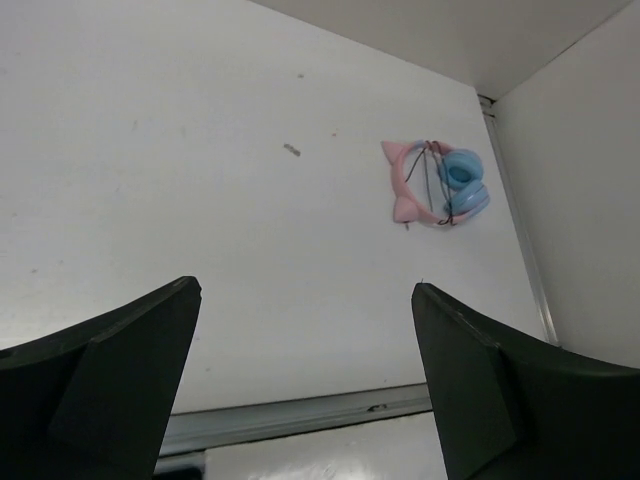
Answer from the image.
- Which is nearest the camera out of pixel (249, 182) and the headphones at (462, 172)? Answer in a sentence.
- Comparing pixel (249, 182) and the headphones at (462, 172), the smaller distance from the camera belongs to pixel (249, 182).
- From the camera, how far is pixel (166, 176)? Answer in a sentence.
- Judging by eye, pixel (166, 176) is 53.1 centimetres from the camera.
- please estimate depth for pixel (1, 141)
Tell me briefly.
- The camera sees pixel (1, 141) at a depth of 44.8 centimetres.
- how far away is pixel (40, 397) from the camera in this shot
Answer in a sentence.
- Judging by eye, pixel (40, 397) is 7.1 centimetres from the camera.
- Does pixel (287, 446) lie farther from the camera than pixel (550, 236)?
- No.
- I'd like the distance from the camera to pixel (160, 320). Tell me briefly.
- The image puts pixel (160, 320) at a depth of 11.7 centimetres.
